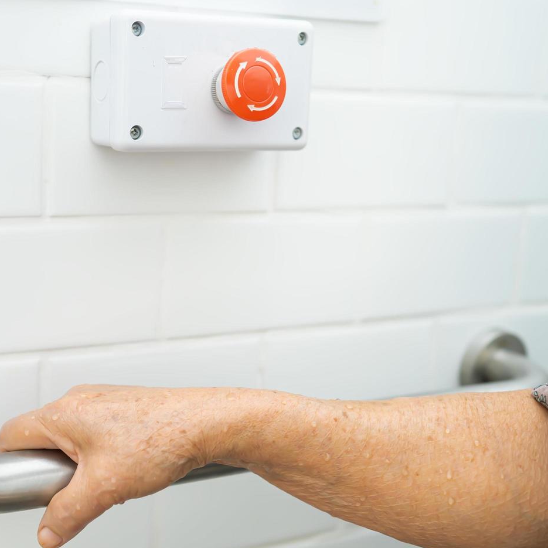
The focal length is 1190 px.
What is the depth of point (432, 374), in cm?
90.6
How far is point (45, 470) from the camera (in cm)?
65.2
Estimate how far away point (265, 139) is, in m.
0.741
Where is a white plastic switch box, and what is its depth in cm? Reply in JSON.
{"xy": [200, 82], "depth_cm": 71.5}
